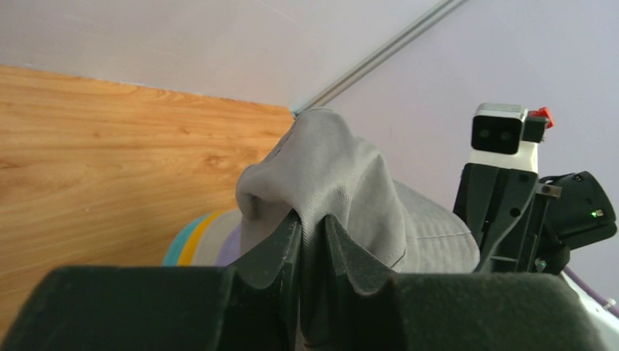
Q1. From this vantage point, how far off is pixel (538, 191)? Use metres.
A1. 0.270 meters.

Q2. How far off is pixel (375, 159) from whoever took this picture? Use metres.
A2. 0.170 meters.

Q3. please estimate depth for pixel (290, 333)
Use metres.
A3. 0.091 meters.

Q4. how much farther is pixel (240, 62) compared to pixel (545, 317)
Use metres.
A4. 0.574 meters.

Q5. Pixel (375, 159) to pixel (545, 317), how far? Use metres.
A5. 0.141 meters.

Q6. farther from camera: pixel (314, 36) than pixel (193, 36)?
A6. Yes.

